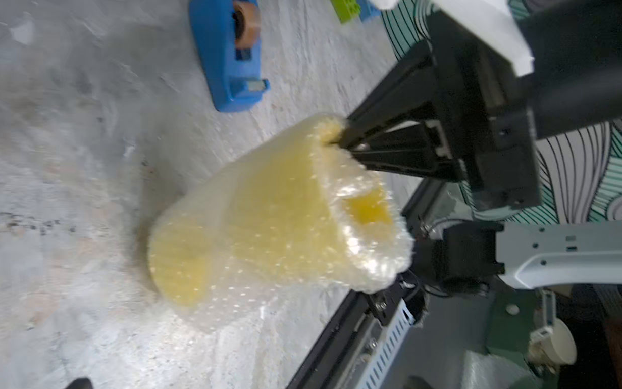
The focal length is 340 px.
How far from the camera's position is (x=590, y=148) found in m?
0.666

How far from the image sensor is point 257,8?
33.9 cm

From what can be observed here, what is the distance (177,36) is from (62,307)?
0.846 ft

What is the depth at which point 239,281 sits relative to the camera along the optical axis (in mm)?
222

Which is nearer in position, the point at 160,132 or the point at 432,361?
the point at 160,132

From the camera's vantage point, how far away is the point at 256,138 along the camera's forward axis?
0.387m

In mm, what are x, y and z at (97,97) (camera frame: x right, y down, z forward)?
(-184, -78, 262)

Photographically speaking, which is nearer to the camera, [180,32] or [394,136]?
[394,136]

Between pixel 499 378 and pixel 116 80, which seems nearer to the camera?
pixel 116 80

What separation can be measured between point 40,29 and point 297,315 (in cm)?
36.4

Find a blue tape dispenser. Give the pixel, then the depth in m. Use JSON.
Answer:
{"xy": [230, 44], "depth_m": 0.332}

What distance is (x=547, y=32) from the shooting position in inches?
6.98

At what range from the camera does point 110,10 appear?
279 mm

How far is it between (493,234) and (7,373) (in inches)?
19.89

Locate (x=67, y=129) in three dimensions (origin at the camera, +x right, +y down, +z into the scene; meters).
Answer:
(-0.196, -0.050, 0.242)

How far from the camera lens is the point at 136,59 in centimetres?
29.2

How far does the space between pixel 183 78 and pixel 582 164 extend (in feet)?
2.247

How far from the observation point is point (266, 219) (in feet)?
0.632
